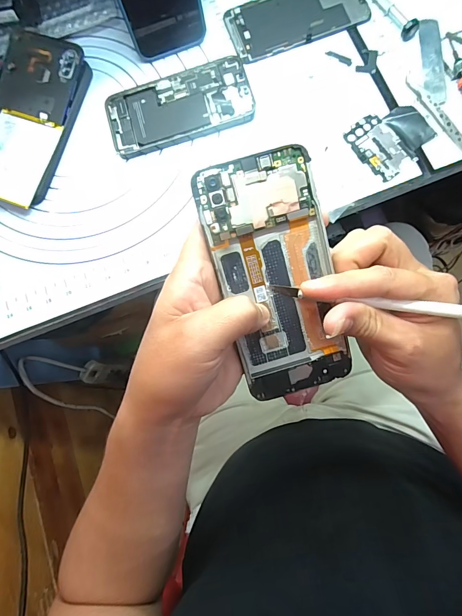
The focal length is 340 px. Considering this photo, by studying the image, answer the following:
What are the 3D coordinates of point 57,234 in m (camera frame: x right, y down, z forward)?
(-0.173, -0.073, 0.341)

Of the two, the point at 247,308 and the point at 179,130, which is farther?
the point at 179,130

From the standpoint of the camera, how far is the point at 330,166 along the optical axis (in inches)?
12.81

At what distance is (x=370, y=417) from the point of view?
1.567ft

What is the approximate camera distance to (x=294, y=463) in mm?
347

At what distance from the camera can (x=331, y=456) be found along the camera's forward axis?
1.138 feet

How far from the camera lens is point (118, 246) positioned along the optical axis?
13.16 inches

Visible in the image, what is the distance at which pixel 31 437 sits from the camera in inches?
22.13

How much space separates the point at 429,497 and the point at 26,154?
18.46 inches

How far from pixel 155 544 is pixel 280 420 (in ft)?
0.877

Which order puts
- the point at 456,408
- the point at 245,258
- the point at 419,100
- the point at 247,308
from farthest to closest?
1. the point at 419,100
2. the point at 456,408
3. the point at 245,258
4. the point at 247,308

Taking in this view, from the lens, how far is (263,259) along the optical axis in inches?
8.53

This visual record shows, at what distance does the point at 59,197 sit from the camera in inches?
13.69

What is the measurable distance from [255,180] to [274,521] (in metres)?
0.253

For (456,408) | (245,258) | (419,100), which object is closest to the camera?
(245,258)

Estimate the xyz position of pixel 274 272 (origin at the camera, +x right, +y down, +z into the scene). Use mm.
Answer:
(28, -23, 219)

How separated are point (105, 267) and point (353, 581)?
0.302 meters

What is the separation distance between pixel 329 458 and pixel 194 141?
34.2 centimetres

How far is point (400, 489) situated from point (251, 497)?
0.420 feet

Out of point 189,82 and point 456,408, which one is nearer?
point 456,408

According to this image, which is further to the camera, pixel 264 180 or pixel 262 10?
pixel 262 10

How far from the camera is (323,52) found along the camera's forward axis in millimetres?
339

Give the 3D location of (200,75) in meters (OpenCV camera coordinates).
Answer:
(-0.031, -0.234, 0.339)
